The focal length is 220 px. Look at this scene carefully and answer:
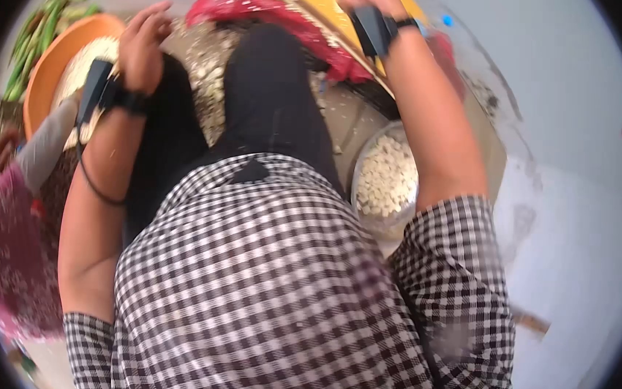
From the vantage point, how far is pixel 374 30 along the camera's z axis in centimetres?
19.4

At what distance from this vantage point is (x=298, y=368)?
0.11 m

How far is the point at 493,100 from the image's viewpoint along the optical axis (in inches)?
45.30

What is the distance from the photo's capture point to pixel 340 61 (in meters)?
0.56

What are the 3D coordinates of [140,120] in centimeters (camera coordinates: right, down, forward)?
(-19.9, -8.7, 19.6)

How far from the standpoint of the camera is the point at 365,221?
1.07 metres

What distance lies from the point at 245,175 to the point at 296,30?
18.68 inches

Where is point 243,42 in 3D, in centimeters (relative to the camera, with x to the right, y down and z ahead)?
(-12.6, -28.7, 33.7)

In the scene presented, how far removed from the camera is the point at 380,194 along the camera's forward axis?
101.1 cm

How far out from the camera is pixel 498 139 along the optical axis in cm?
162.0

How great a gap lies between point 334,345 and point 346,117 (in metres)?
0.88

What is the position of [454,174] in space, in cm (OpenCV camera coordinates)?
(15.8, -2.2, 21.0)

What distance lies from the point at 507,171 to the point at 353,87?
2168mm

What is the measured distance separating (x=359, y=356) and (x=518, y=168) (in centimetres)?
269.6

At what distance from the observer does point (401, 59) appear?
0.700ft

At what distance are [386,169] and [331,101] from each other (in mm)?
383

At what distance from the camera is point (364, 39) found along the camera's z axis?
0.21m
